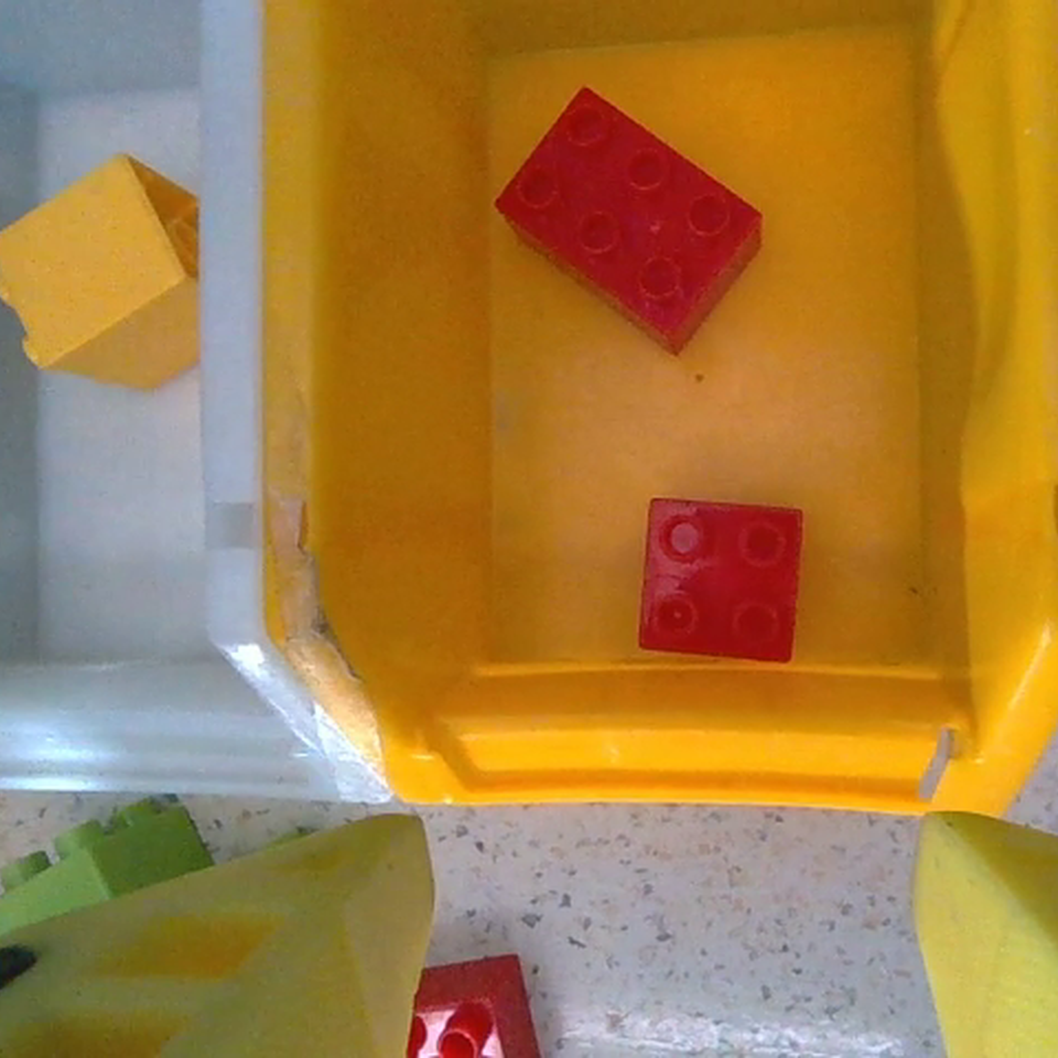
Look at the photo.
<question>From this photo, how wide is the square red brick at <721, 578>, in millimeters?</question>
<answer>31 millimeters</answer>
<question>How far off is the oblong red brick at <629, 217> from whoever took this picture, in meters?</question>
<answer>0.179 meters</answer>
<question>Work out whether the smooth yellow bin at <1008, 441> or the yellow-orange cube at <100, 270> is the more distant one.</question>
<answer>The yellow-orange cube</answer>
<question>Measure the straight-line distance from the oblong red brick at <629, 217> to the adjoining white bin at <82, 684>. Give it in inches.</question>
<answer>5.9 inches</answer>
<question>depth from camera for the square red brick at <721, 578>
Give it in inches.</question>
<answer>6.9 inches</answer>
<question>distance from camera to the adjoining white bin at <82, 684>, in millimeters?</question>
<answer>178 millimeters</answer>
